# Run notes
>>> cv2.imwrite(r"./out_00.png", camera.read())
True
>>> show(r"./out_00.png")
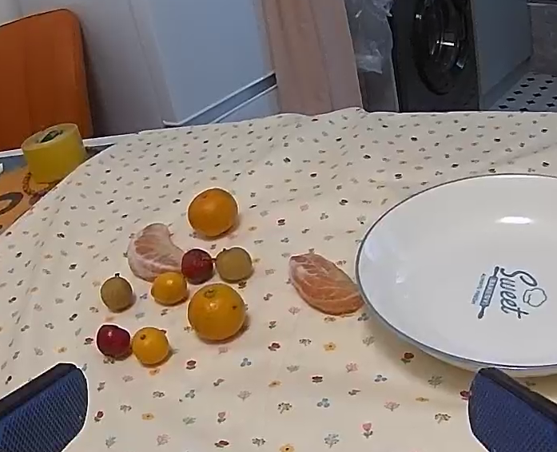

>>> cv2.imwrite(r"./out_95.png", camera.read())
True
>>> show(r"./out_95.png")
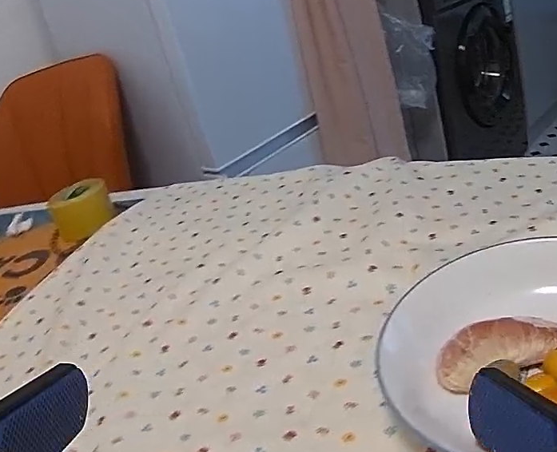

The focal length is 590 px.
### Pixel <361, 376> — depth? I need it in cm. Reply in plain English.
It's about 38.5 centimetres away.

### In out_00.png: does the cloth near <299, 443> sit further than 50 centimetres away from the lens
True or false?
False.

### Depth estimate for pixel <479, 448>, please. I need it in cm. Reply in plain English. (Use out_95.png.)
About 28.7 centimetres.

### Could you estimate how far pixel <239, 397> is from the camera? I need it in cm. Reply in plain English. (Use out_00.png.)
Its depth is about 34.9 centimetres.

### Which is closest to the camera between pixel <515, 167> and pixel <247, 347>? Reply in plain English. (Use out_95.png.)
Pixel <247, 347>.

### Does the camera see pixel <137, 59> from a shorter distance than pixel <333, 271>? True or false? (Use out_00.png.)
False.

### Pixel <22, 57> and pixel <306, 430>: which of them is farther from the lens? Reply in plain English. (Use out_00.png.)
Pixel <22, 57> is further away.

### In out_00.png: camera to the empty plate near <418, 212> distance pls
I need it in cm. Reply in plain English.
43.4 centimetres or so.

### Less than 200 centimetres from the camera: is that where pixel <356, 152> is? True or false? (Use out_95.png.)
True.

